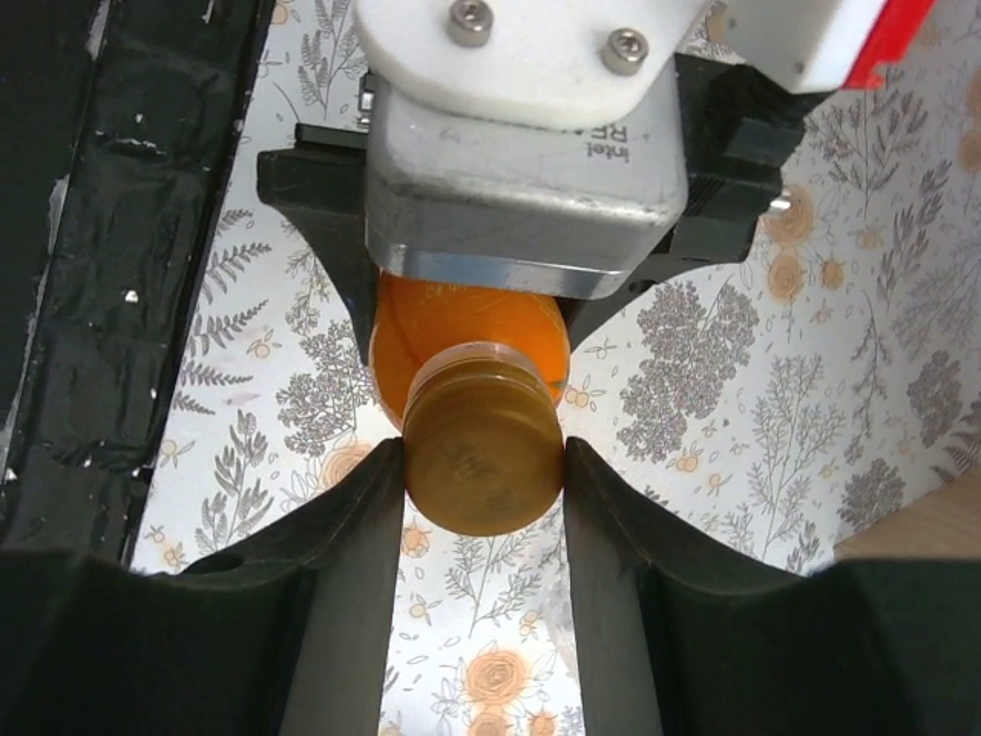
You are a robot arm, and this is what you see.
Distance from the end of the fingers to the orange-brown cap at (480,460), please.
0.010 meters.
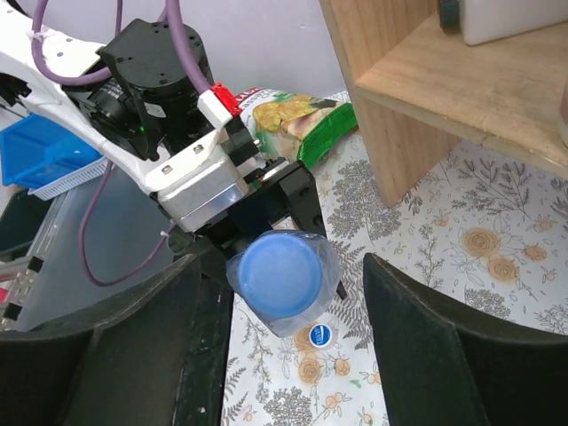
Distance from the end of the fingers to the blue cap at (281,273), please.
0.021 meters.
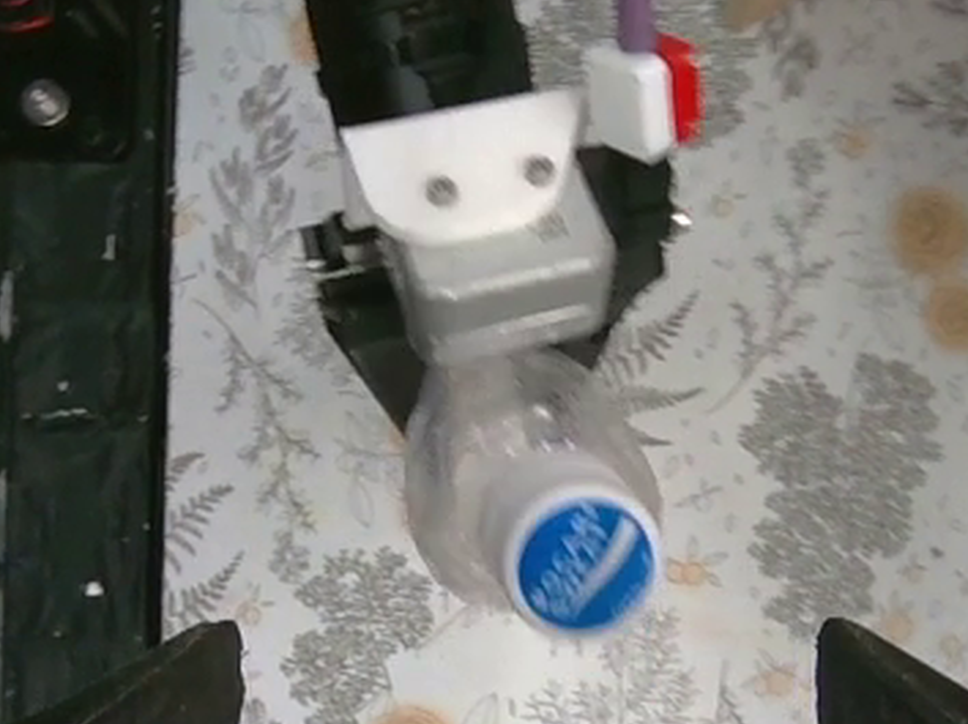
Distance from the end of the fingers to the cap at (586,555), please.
0.041 meters.
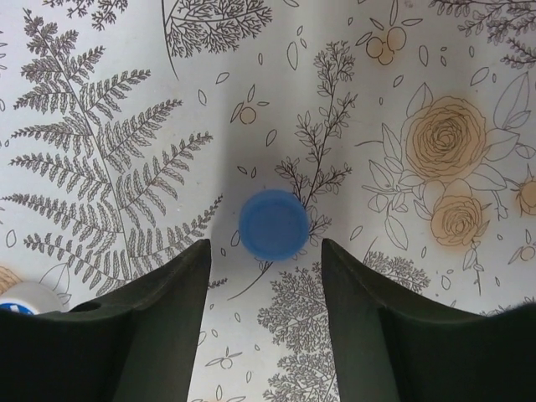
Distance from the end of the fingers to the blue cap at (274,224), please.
0.011 meters.
